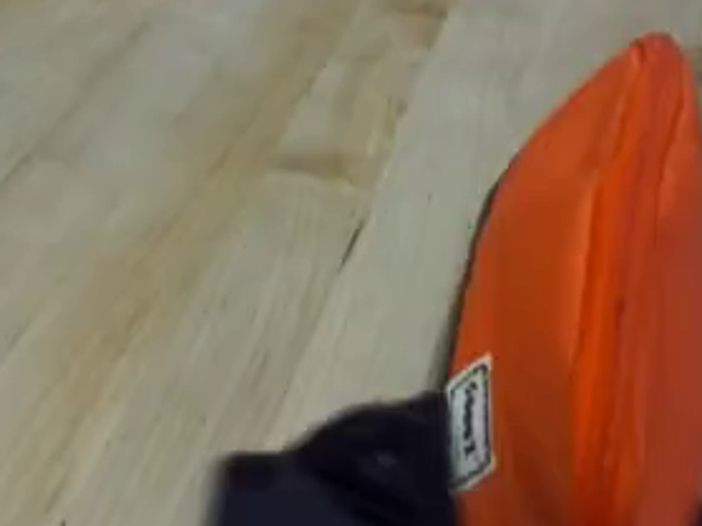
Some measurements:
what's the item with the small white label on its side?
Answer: a bag or pouch
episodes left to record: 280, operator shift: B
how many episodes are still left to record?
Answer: 280 episodes
Depth to the bag near column 600, row 366, please. Report lengths in cm.
Answer: Roughly 19.5 cm.
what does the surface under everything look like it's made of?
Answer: wood
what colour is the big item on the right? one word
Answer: orange
